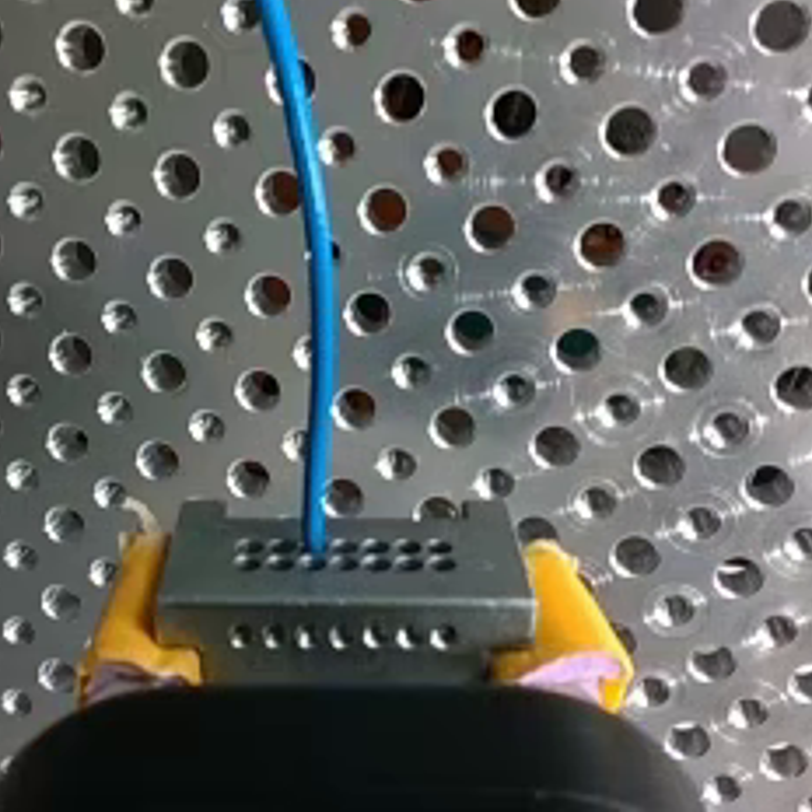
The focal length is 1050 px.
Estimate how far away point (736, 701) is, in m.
0.220
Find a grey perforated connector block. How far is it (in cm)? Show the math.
Location: (390, 610)
Endpoints: (159, 593), (530, 593)
Apparent size = 530 − 159 = 371 px
True size ≈ 4.1 cm
Distance = focal length × true size ÷ apparent size = 1050 × 4.1 ÷ 371 = 11.6 cm
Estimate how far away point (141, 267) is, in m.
0.209
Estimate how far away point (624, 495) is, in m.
0.208
